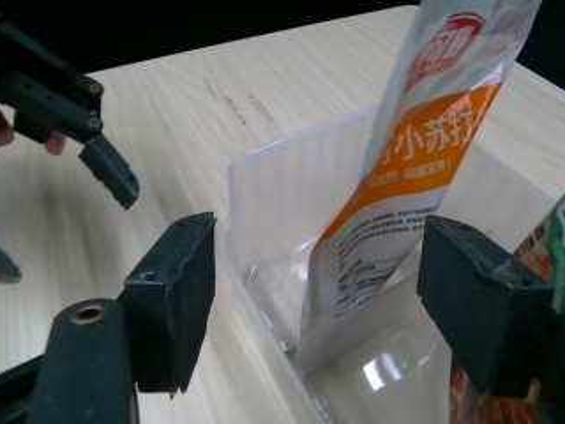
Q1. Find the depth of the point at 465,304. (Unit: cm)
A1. Its depth is about 8.0cm.

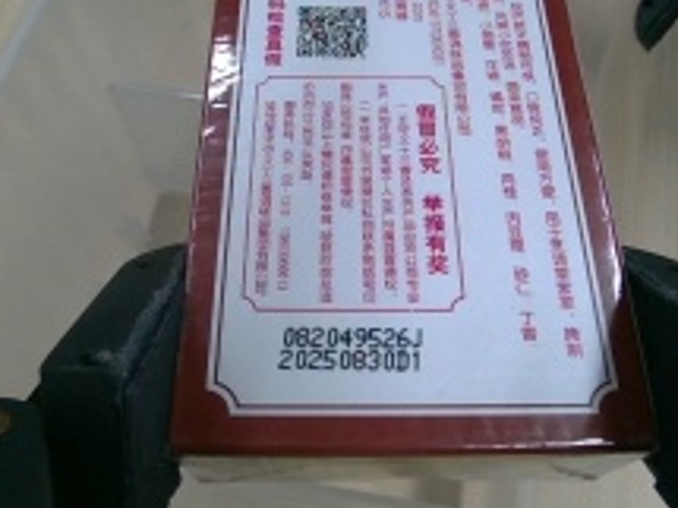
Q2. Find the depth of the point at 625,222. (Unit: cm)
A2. Its depth is about 25.1cm.

